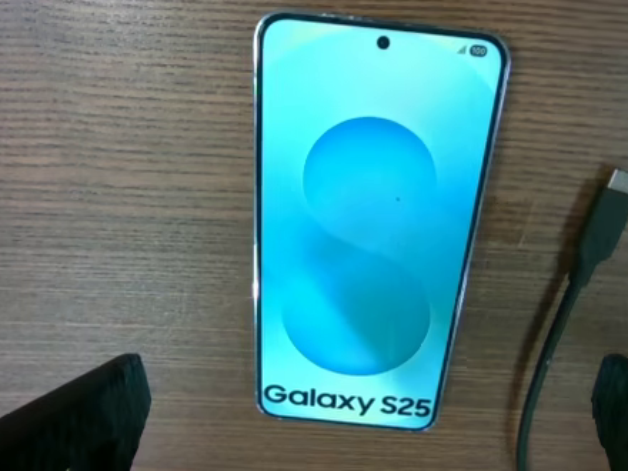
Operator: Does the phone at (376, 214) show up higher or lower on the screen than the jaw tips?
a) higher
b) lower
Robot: a) higher
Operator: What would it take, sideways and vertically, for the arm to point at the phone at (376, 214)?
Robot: right 1 mm; up 9 mm
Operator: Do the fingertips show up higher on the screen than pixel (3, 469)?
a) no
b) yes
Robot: b) yes
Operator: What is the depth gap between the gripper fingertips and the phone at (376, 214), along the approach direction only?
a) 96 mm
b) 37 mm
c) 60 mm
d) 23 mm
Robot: c) 60 mm
